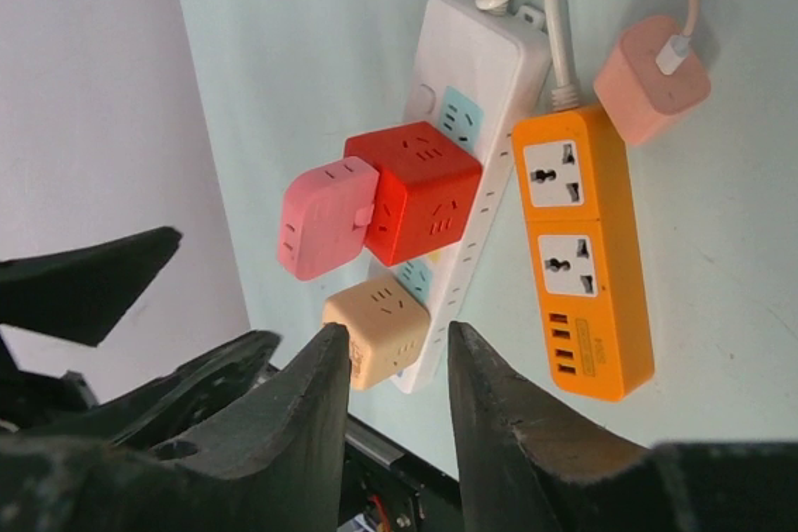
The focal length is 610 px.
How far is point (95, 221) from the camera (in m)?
0.75
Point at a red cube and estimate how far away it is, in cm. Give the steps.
Location: (431, 172)
Opposite edges: (405, 126), (433, 250)
Size in the image = √((433 − 405)² + (250 − 126)²) = 127 px
Physical size ≈ 7.6 cm
Distance = focal length × physical size ÷ size in the image = 610 × 7.6 ÷ 127 = 36.5 cm
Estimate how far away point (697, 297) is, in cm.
30.8
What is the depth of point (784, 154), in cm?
25.7
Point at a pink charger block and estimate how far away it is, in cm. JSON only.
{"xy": [331, 190], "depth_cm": 31.0}
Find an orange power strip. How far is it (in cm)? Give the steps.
Location: (572, 151)
Opposite edges: (564, 111), (606, 399)
Size in the image = √((606 − 564)² + (399 − 111)²) = 291 px
Physical size ≈ 15.7 cm
Distance = focal length × physical size ÷ size in the image = 610 × 15.7 ÷ 291 = 32.9 cm
